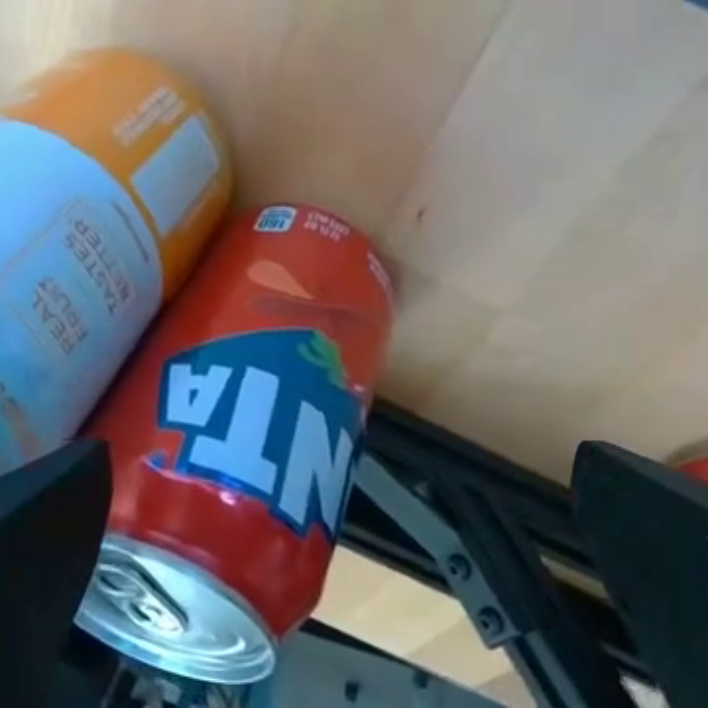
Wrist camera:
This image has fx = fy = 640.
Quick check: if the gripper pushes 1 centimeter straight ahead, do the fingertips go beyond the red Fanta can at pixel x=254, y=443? no
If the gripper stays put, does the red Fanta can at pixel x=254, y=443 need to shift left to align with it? no
